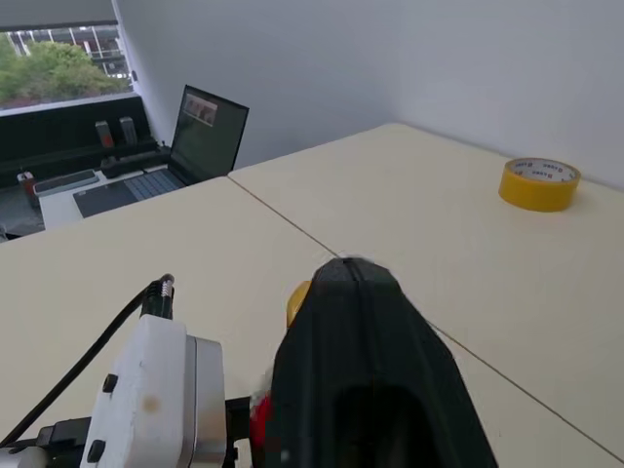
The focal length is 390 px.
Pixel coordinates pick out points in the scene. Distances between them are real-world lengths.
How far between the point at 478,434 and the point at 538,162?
0.583 metres

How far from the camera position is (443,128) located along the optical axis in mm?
779

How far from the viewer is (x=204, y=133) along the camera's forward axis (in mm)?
961

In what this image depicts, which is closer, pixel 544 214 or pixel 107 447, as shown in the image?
pixel 107 447

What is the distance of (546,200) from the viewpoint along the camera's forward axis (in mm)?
489

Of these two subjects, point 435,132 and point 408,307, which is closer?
point 408,307

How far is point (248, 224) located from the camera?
50.9 centimetres

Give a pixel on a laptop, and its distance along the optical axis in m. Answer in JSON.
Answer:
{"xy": [206, 128], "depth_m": 0.956}

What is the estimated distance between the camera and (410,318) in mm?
69

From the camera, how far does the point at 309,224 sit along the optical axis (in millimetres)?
499

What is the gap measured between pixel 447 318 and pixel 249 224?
0.276 m

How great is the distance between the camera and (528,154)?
0.660 metres

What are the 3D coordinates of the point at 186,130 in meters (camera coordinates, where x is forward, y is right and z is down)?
(1.024, -0.323, -0.278)

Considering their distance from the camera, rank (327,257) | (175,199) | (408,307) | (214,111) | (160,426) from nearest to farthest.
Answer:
(408,307) → (160,426) → (327,257) → (175,199) → (214,111)

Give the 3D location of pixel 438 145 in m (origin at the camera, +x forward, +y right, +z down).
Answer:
(0.722, 0.249, -0.166)

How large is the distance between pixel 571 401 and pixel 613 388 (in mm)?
37

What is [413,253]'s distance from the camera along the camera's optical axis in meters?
0.431

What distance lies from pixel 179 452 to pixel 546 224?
0.499 metres
